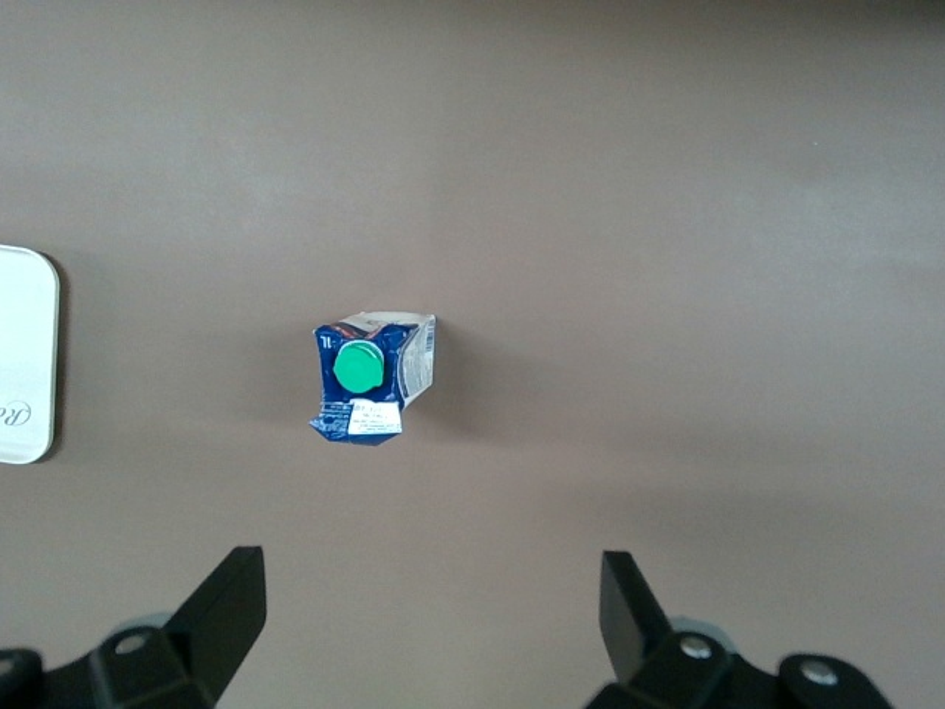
Query: Determine the physical width of the green cap at (359, 362). No need to be exact.
Result: 32 mm
